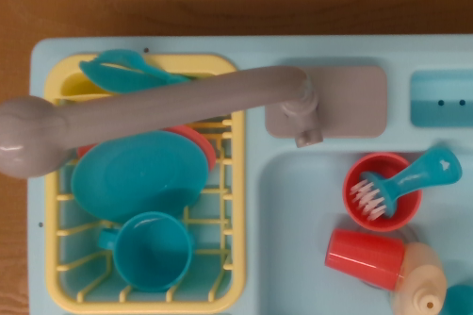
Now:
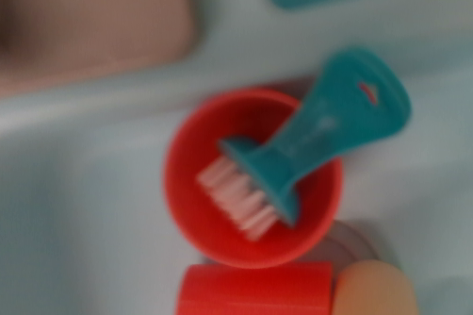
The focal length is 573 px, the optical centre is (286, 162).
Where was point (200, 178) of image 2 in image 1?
[354, 188]
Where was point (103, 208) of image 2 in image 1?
[291, 194]
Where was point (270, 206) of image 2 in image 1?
[385, 205]
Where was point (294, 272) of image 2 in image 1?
[386, 239]
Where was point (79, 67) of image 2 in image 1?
[340, 134]
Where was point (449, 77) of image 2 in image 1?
[469, 165]
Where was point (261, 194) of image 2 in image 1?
[382, 199]
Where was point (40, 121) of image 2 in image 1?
[305, 149]
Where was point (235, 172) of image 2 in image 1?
[371, 187]
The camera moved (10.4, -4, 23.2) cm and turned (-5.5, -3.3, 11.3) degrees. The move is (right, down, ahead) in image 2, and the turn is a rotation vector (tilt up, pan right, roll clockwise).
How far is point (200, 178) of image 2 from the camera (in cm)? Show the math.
Match in image 1: (354, 188)
Lens distortion: small
With the camera's turn undone = (354, 188) rotated by (5.5, 3.3, -11.3) degrees = (386, 116)
Parallax in x = 386 - 200 = 186 px
Pixels from centre = 386 - 286 = 100 px
Depth = (focal length * move right - pixels from centre * move ahead) / parallax = (573 * 10.4 - 100 * 23.2) / 186 = (5959.2 - 2320) / 186 = 3639.2 / 186 = 19.6 cm
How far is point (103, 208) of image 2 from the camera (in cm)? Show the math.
Match in image 1: (291, 194)
Lens distortion: small
With the camera's turn undone = (291, 194) rotated by (5.5, 3.3, -11.3) degrees = (325, 134)
Parallax in x = 325 - 103 = 222 px
Pixels from centre = 325 - 286 = 39 px
Depth = (focal length * move right - pixels from centre * move ahead) / parallax = (573 * 10.4 - 39 * 23.2) / 222 = (5959.2 - 904.8) / 222 = 5054.4 / 222 = 22.8 cm
